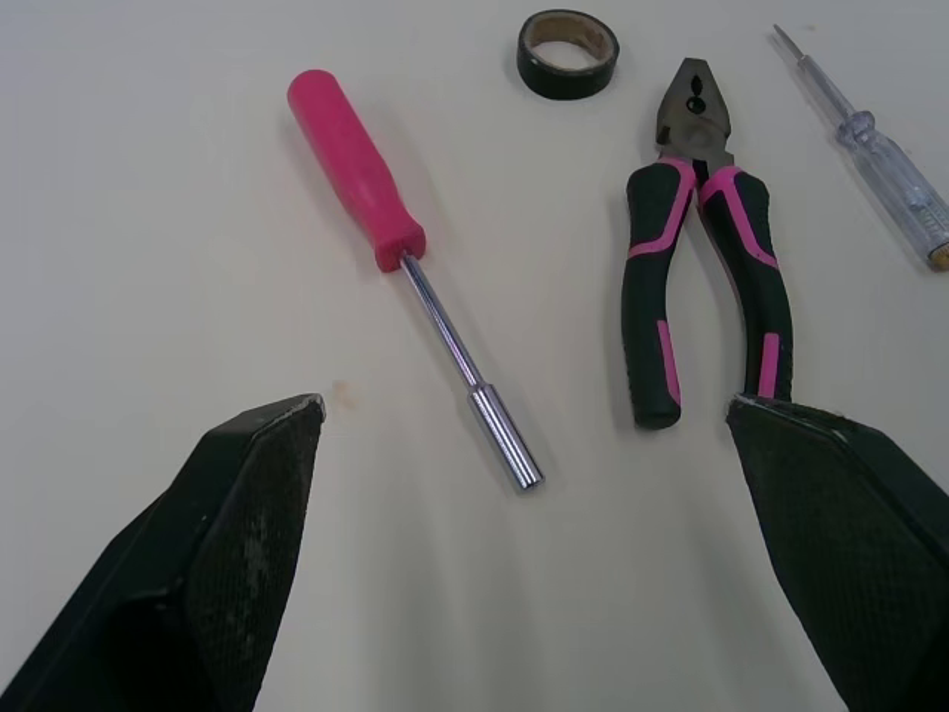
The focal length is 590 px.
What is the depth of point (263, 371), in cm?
18.6
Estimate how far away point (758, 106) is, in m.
0.23
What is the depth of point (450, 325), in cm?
18.7
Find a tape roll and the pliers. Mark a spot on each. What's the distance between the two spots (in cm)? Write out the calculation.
Tape roll: pixel (549, 80), depth ~ 22.9 cm
Pliers: pixel (693, 126), depth ~ 21.3 cm
Difference across the image ~ 5.7 cm
Depth difference = 22.9 - 21.3 = 1.6 cm
Distance = sqrt(difference across the image**2 + depth difference**2) = sqrt(5.7**2 + 1.6**2) = 5.9 cm
